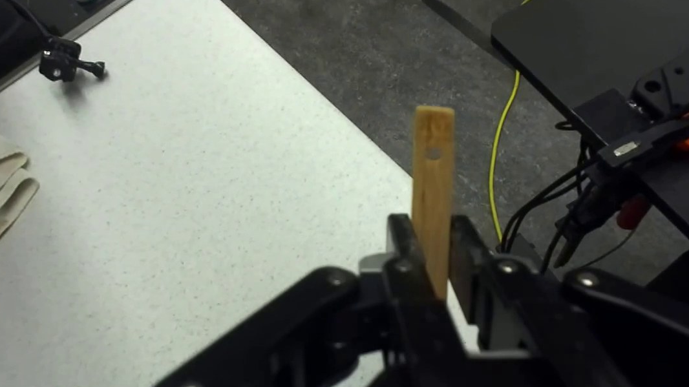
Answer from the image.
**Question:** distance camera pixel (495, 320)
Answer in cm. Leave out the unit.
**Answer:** 11.8

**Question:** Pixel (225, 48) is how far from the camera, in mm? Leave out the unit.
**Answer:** 511

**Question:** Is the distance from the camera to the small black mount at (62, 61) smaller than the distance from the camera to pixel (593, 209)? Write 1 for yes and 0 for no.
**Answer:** 0

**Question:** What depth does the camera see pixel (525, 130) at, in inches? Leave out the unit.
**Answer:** 56.1

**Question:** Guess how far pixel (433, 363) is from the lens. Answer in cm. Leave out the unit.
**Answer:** 8.5

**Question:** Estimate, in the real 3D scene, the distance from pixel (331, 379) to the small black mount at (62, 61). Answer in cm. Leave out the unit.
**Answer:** 52.1

